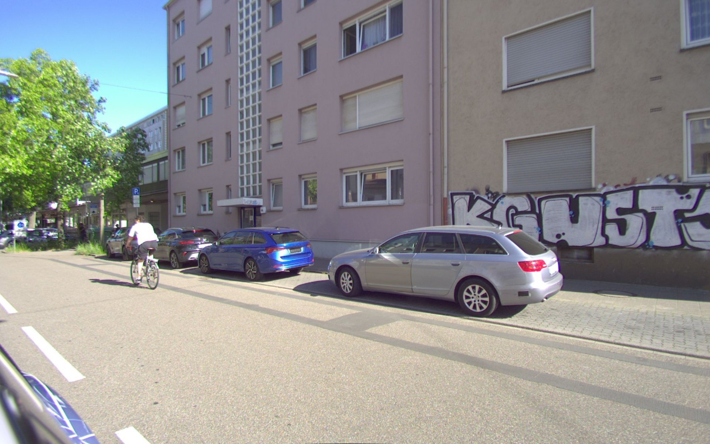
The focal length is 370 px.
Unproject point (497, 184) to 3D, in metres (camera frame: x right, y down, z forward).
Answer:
(4.10, -0.98, 10.19)

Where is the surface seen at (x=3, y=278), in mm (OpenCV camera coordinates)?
(-11092, 1797, 11820)

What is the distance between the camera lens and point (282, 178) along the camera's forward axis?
53.7 feet

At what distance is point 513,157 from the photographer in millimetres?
9978

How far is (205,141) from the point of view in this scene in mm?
21354

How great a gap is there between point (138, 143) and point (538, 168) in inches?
980

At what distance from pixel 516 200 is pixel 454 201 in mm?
1769

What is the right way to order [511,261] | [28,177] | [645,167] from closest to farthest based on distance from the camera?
[511,261], [645,167], [28,177]

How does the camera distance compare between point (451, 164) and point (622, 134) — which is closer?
point (622, 134)

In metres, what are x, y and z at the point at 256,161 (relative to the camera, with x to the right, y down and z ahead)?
(-5.00, -3.08, 19.73)

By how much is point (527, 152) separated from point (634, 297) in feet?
13.9

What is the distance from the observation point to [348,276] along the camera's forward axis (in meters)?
8.02

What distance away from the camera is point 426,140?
1158 cm

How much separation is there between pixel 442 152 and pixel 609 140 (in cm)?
421

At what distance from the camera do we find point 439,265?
6.50 m

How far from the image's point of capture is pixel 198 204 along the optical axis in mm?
21813

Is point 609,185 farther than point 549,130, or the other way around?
point 549,130

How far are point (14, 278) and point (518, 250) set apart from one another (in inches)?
573

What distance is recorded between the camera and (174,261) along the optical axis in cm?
1356

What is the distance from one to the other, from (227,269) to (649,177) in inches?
434

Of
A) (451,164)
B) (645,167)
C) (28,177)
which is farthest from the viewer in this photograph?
(28,177)

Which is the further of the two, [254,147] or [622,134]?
[254,147]

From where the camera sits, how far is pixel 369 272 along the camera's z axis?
7454mm
